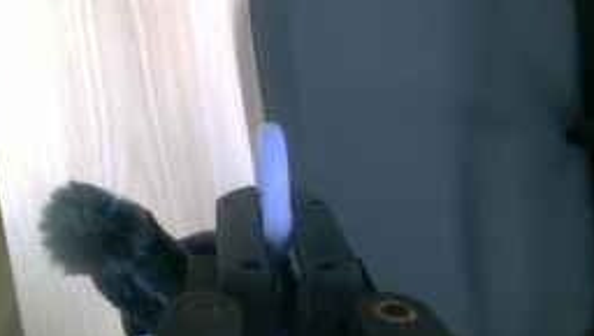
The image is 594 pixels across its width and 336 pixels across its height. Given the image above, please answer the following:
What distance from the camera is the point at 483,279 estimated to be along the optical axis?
0.839 ft

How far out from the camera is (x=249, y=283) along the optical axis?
0.250ft

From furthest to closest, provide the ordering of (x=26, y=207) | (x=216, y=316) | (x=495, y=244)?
(x=495, y=244) → (x=26, y=207) → (x=216, y=316)

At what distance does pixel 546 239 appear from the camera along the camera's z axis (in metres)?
0.26

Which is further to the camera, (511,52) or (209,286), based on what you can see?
(511,52)

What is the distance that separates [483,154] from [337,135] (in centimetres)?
6.8

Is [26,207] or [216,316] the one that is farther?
[26,207]

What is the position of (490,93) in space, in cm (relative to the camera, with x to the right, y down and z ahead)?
(8.8, -3.4, 25.0)

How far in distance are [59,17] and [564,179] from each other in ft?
0.82

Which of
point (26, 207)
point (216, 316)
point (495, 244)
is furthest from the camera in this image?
point (495, 244)

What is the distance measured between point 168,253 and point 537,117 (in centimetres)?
20.3

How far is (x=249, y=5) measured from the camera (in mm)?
237

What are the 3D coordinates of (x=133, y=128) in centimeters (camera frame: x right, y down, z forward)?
(-7.9, -1.9, 23.6)

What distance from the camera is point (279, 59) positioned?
239 millimetres

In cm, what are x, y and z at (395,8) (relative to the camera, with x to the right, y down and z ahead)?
(4.4, -7.3, 24.4)

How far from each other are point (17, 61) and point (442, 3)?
0.658ft

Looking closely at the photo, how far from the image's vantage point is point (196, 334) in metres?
0.06

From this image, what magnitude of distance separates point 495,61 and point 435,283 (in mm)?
108

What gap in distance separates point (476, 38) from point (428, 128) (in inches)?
1.80

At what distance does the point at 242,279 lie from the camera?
76 millimetres

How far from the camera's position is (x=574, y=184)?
0.837 feet

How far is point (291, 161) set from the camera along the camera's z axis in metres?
0.24
